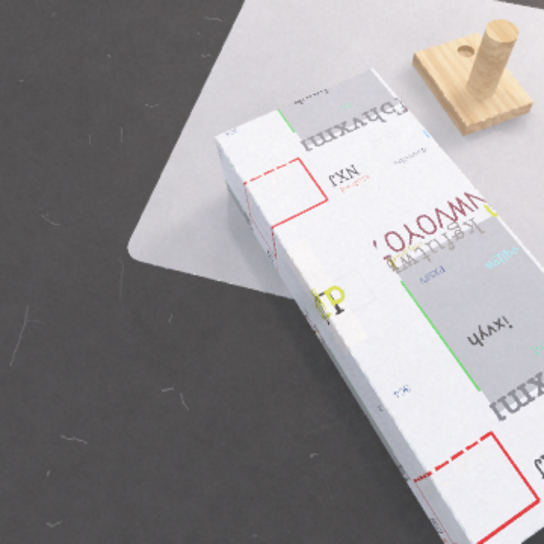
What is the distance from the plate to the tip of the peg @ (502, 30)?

50 mm

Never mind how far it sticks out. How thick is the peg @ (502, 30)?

22 mm

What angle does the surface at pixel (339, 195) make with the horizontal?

0°

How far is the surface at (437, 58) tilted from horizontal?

0°

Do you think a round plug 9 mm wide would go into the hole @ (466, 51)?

yes

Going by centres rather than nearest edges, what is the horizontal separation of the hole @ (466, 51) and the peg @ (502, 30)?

38 mm

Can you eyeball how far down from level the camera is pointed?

64°

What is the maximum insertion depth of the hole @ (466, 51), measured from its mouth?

5 mm

